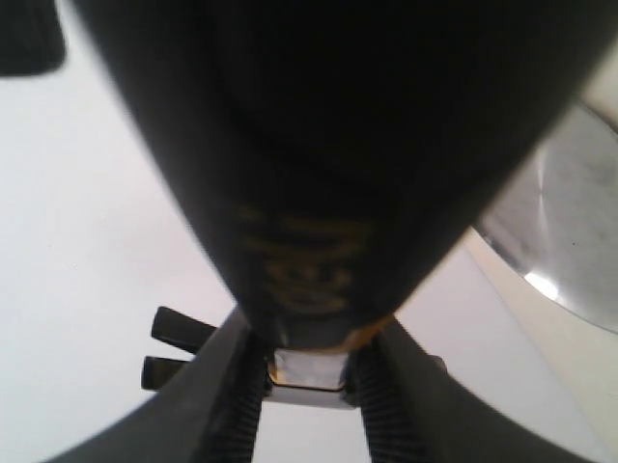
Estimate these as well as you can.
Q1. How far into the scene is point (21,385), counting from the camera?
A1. 582 mm

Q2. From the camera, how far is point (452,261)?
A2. 643 mm

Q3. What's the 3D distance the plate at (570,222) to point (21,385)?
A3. 625 mm

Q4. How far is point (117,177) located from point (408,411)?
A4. 586 mm

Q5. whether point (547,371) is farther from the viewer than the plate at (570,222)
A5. Yes

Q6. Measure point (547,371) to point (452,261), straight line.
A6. 199 mm

